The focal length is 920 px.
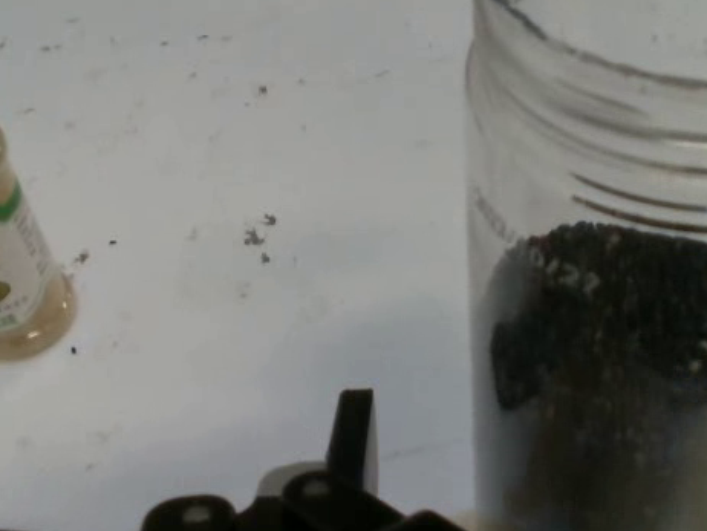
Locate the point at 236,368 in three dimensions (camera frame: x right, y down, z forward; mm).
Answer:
(-38, 34, 305)

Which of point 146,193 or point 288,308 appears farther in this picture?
point 146,193

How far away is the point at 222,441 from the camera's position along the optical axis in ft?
0.94

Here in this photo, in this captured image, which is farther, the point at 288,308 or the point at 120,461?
the point at 288,308

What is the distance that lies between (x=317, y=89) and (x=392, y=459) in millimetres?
190

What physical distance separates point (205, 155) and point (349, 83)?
7.2cm

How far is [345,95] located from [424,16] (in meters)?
0.07

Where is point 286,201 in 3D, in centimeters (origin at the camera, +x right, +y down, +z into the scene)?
(-2.6, -2.5, 35.8)

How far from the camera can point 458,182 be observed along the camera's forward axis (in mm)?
354

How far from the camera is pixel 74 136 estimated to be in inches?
15.70

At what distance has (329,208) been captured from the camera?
1.156 feet

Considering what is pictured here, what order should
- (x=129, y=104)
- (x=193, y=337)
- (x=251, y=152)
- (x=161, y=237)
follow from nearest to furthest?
(x=193, y=337)
(x=161, y=237)
(x=251, y=152)
(x=129, y=104)

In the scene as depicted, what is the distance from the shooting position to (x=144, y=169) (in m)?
0.38

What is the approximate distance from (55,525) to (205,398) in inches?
2.19

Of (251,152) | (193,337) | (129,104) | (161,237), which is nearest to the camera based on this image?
(193,337)

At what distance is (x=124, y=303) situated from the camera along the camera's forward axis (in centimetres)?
33.0

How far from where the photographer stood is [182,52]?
43.6 centimetres

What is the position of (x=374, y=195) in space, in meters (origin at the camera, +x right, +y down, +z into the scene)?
(0.008, -0.027, 0.355)

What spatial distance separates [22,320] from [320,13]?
21.8 centimetres

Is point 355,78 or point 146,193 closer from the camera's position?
point 146,193

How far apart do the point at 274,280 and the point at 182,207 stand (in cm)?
5.7

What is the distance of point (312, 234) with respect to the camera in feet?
1.13

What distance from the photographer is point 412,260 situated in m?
0.33
